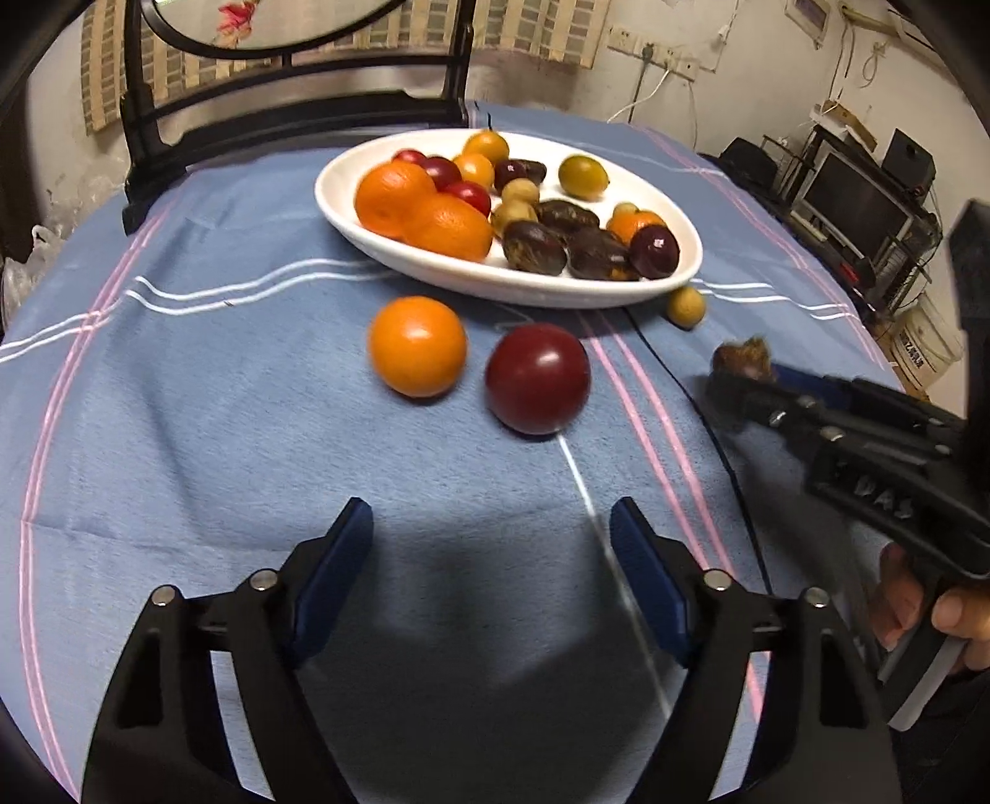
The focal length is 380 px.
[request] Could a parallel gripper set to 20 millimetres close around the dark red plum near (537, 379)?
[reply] No.
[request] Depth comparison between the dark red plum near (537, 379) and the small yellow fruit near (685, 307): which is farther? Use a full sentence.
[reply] In this photo, of the dark red plum near (537, 379) and the small yellow fruit near (685, 307), the more distant one is the small yellow fruit.
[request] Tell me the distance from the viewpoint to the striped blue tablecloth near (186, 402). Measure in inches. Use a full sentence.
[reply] The camera sees the striped blue tablecloth near (186, 402) at a depth of 5 inches.
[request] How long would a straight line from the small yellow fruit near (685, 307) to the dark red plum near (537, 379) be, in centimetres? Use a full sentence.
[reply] distance from the small yellow fruit near (685, 307) to the dark red plum near (537, 379) is roughly 13 centimetres
